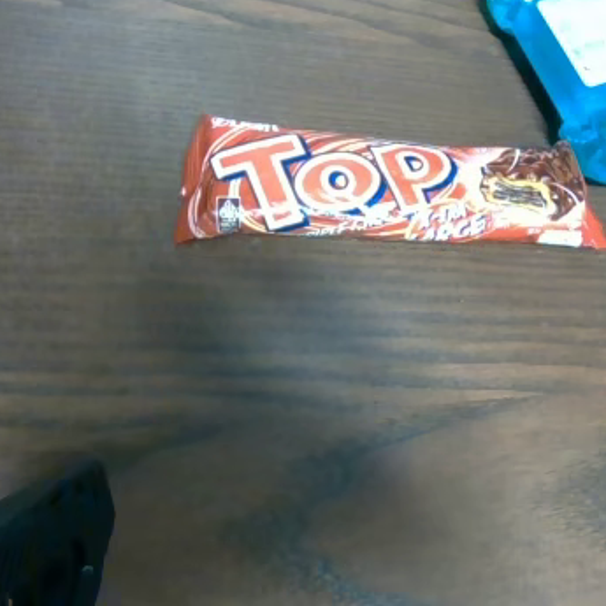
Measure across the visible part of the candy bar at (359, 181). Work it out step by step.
True size ≈ 16.7 cm
Edge pixels: (184, 179), (584, 184)
Size in pixels = √((584 − 184)² + (184 − 179)²) = 400 px
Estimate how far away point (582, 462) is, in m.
0.207
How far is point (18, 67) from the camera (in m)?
0.219
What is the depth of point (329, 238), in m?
0.223
